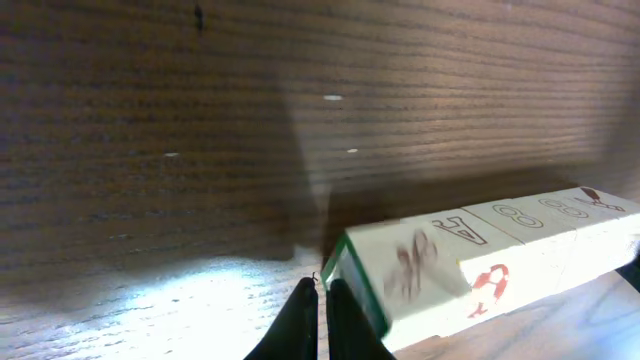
Distance (the spot at (411, 329), the spot at (524, 272)) (metres): 0.05
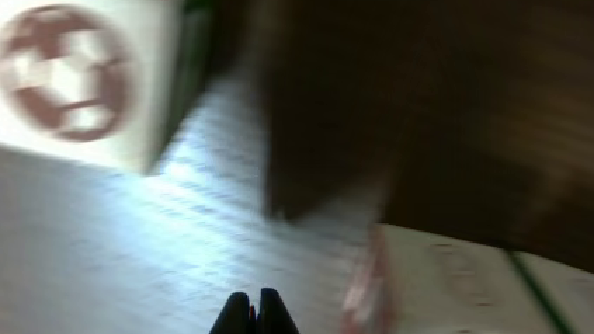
Distance (the spot at (375, 183), the spot at (493, 100)) (metres): 0.03
